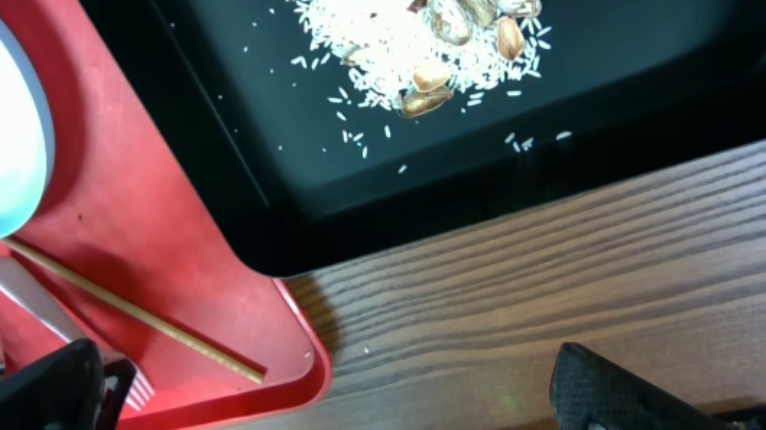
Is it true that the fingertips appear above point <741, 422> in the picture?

Yes.

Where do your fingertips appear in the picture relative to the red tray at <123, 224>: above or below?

Below.

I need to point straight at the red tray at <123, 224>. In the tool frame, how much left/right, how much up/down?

Left: 13.4 cm, then down: 7.5 cm.

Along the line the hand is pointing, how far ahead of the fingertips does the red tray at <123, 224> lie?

~19.7 cm.

